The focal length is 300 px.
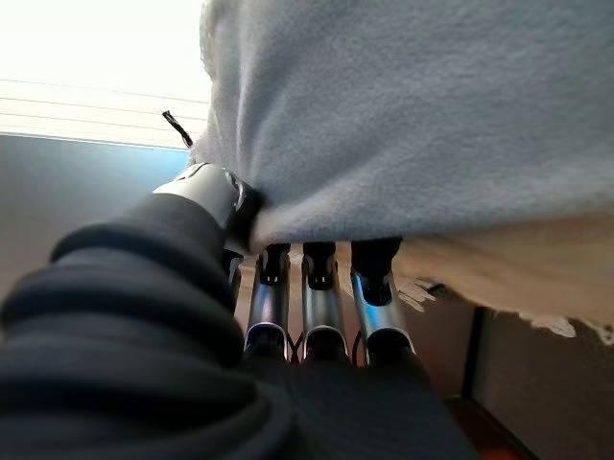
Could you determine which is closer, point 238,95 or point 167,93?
point 238,95

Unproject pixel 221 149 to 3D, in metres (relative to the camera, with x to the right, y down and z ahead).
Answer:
(-0.030, -0.030, 0.139)

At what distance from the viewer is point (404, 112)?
82 mm

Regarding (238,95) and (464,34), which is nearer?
(464,34)

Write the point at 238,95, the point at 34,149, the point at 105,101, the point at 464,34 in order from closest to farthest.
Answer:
the point at 464,34, the point at 238,95, the point at 34,149, the point at 105,101

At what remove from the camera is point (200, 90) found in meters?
1.372

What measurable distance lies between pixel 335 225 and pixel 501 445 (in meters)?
1.167

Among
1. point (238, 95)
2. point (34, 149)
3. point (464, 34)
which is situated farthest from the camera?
point (34, 149)

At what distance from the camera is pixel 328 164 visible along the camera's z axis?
9.8 cm

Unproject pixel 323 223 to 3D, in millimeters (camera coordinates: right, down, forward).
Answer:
(12, 4, 94)

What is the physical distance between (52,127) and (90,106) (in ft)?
0.601

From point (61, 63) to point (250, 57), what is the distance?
1.589 meters

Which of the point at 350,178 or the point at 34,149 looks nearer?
the point at 350,178

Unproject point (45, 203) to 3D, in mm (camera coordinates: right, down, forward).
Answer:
(-634, -23, 813)

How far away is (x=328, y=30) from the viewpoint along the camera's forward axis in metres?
0.090

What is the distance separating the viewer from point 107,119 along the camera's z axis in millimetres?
1324

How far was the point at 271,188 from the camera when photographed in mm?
111

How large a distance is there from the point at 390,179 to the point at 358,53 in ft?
0.123

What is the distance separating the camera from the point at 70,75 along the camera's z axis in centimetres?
128.8

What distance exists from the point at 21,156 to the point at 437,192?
103.1 centimetres

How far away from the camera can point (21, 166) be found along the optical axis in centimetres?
80.1

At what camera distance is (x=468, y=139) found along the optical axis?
3.02 inches

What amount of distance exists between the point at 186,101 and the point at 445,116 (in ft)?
4.783
